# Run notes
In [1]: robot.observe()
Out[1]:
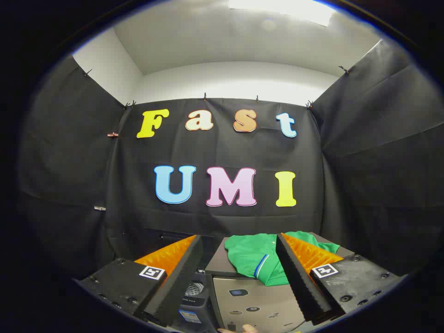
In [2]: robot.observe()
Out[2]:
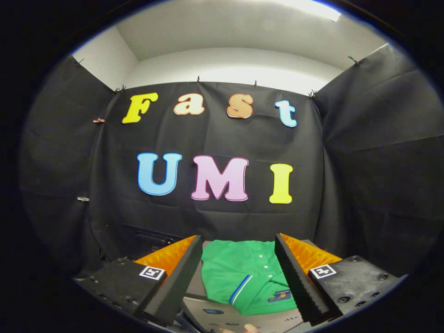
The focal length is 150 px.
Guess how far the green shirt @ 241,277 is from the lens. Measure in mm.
217 mm, roughly.
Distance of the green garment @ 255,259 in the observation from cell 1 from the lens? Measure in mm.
Its depth is about 295 mm.
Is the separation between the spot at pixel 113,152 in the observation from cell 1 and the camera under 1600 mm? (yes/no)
Yes
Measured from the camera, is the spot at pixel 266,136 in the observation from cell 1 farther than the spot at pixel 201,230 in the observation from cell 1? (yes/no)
Yes
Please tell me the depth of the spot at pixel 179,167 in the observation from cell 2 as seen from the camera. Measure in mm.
926 mm, roughly.
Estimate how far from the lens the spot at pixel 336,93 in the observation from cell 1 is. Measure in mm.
718 mm or so.
